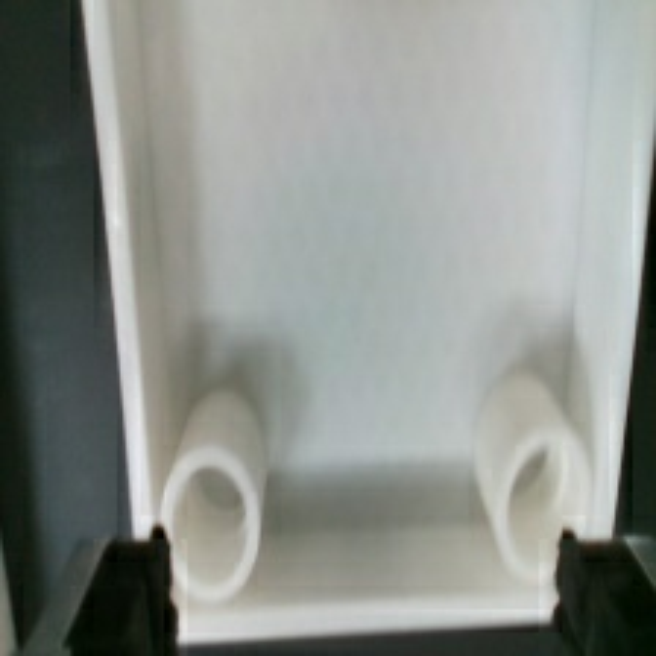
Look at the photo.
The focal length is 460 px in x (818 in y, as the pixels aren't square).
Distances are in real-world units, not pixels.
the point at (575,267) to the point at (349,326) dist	8.6 centimetres
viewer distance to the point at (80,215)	16.5 centimetres
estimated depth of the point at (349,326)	17.6 centimetres
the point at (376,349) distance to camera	17.8 centimetres
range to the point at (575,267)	17.5 centimetres
